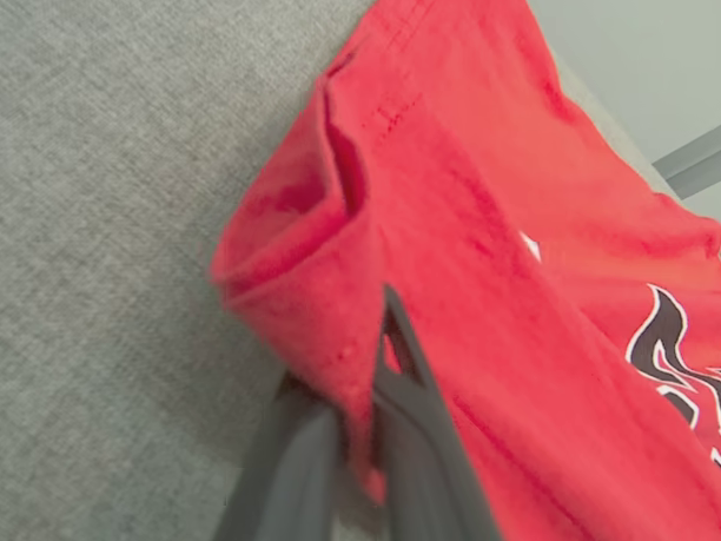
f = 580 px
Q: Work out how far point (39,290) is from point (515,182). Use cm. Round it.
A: About 15 centimetres
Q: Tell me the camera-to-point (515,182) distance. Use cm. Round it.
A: About 20 centimetres
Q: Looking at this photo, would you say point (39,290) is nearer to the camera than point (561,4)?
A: Yes
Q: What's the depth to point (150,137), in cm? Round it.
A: About 12 centimetres
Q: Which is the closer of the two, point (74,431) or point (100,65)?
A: Point (74,431)
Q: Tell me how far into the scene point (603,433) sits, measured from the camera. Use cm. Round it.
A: About 15 centimetres
